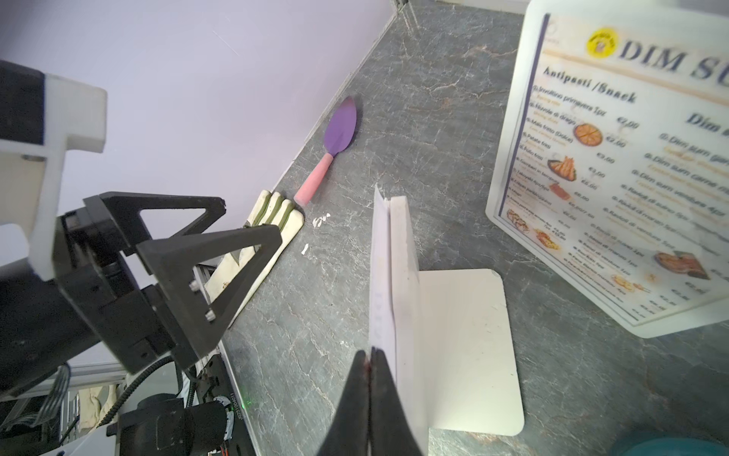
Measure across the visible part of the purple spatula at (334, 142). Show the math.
Real size ≈ 19.9 cm
Edges: (305, 205), (354, 101)
Size in the image = √((354 − 305)² + (205 − 101)²) = 115 px
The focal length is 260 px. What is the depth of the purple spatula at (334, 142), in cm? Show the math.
Depth = focal length × real size / size in the image = 260 × 19.9 / 115 = 45.0 cm
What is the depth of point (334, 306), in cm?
38.0
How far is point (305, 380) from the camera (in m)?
0.368
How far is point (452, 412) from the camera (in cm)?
26.8
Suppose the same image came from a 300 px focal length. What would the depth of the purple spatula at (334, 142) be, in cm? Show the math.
Depth = focal length × real size / size in the image = 300 × 19.9 / 115 = 51.9 cm
